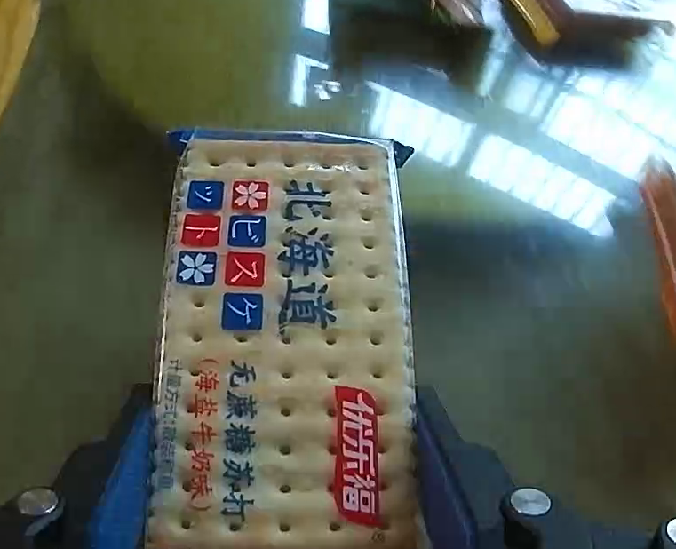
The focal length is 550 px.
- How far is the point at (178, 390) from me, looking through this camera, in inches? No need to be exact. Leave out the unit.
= 4
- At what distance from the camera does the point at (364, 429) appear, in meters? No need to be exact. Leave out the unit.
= 0.11
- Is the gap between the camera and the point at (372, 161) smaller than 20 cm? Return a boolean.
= true
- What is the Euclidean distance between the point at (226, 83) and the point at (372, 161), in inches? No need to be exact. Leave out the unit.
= 3
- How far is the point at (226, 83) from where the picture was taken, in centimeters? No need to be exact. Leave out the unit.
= 20
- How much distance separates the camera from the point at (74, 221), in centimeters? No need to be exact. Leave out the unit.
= 17
